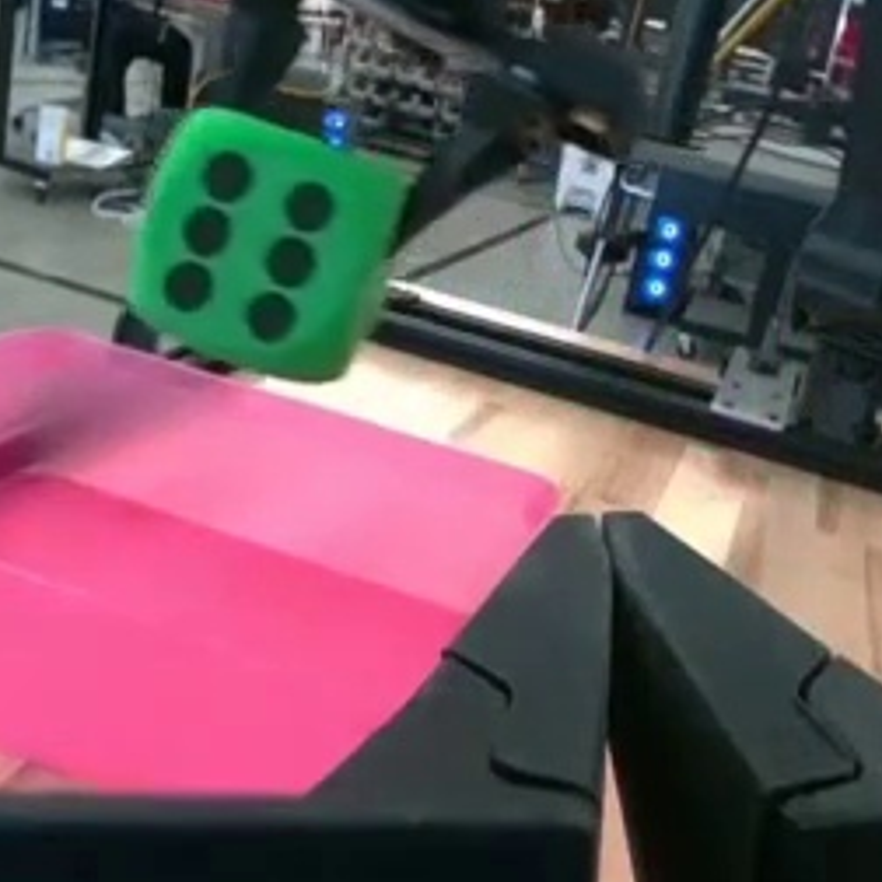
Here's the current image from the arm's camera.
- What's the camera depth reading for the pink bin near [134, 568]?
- 46 cm
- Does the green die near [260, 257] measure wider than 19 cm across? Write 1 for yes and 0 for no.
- 0
